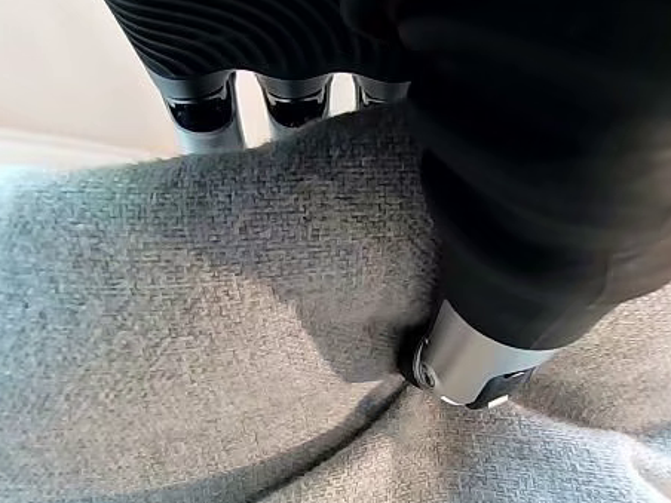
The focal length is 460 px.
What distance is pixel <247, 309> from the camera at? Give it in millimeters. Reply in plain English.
Somewhere near 78 mm.
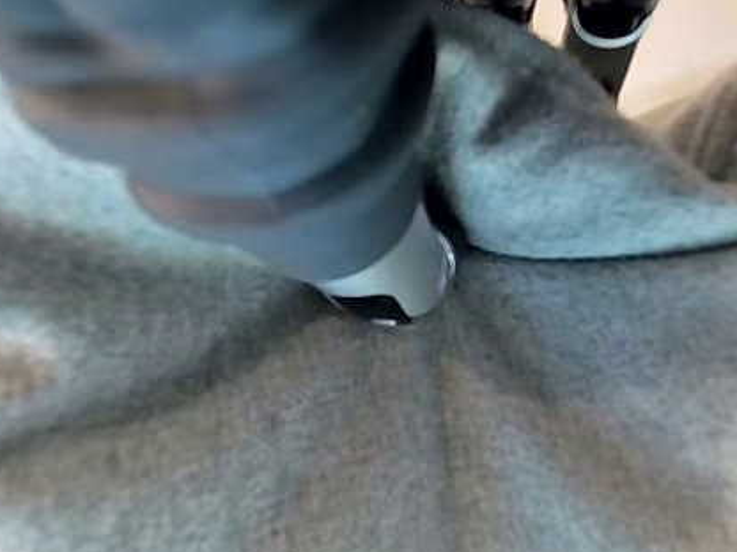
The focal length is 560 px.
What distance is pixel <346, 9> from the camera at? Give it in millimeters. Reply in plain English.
Somewhere near 57 mm.
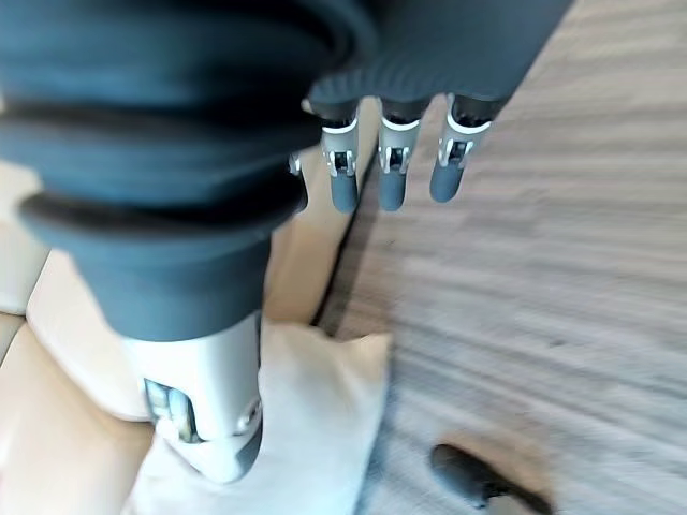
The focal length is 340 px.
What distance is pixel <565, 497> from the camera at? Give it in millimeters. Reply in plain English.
Somewhere near 480 mm.
